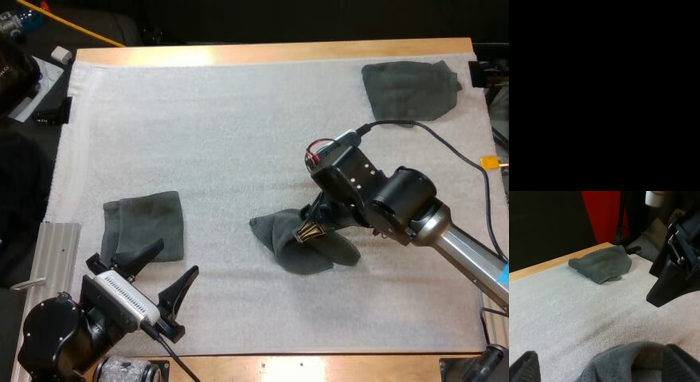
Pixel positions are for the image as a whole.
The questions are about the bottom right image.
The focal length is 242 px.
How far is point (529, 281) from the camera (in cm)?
54.3
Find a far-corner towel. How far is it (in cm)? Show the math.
Pixel: (601, 263)
Edges: (596, 250), (604, 281)
Span in pixels = √((604 − 596)² + (281 − 250)²) = 32 px
Physical span ≈ 7.5 cm
Distance from the camera = focal length × physical span / span in pixels = 242 × 7.5 / 32 = 56.7 cm
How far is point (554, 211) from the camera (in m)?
0.758
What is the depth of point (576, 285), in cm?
54.1
